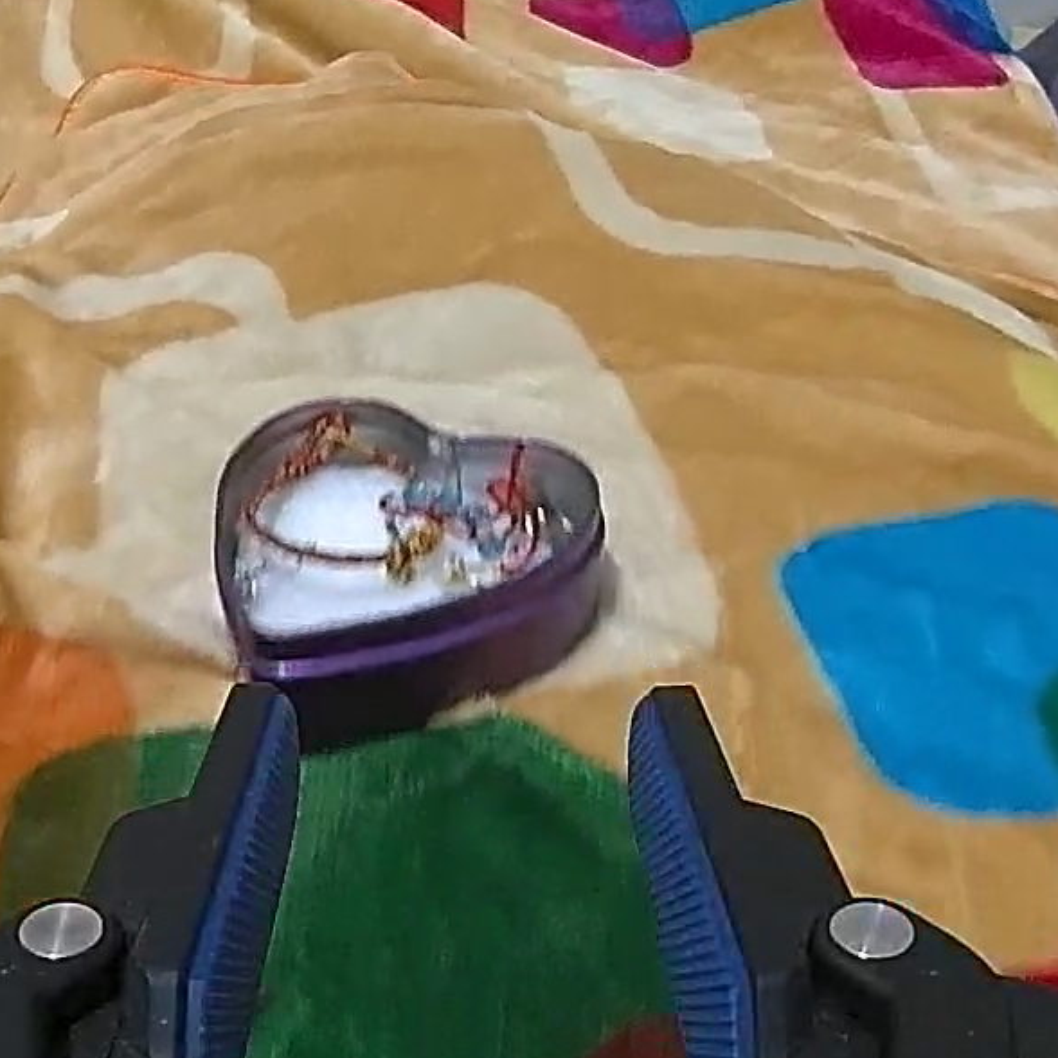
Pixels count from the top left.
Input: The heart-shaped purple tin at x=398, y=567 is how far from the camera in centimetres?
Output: Around 27.1 centimetres
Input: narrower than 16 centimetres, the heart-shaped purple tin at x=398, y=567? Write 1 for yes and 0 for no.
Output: 1
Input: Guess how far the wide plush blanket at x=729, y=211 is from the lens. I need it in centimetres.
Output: Around 40.7 centimetres
